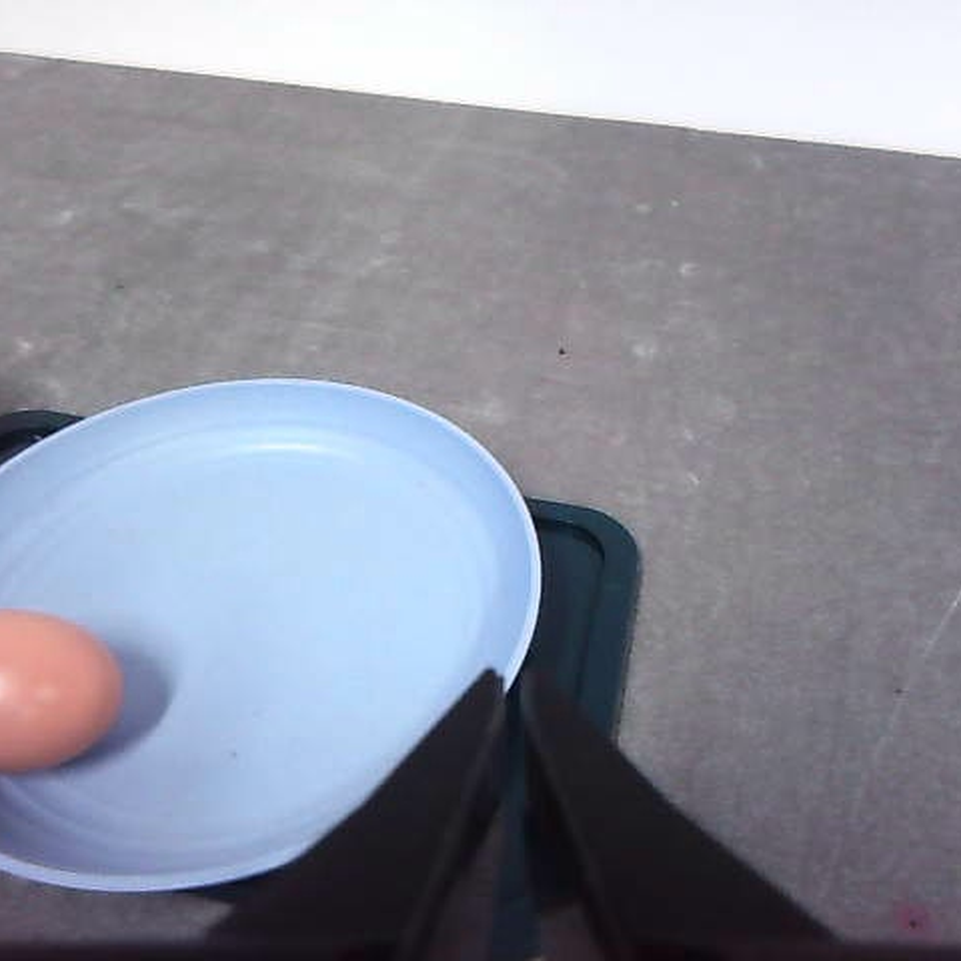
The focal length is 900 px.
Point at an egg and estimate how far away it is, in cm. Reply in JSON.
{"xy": [11, 691], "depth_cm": 23.8}
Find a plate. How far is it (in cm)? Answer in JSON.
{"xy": [295, 581], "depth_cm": 30.8}
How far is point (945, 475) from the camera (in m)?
0.38
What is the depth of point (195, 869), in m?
0.23
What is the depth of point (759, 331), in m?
0.45
